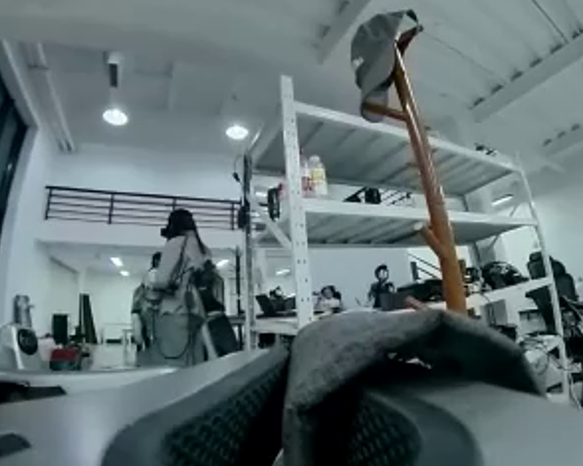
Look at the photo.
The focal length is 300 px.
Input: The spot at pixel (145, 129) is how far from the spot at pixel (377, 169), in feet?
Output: 18.5 ft.
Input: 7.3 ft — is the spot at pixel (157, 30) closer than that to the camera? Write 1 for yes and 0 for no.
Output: 1
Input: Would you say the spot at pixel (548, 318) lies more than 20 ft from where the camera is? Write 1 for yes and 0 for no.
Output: 0
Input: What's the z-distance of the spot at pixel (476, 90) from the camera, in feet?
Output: 8.2 ft.
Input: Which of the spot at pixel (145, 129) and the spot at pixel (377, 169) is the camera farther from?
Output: The spot at pixel (145, 129).
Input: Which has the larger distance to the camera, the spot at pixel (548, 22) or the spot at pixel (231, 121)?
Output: The spot at pixel (231, 121).
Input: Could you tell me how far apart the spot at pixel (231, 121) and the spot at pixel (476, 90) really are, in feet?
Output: 14.3 ft.
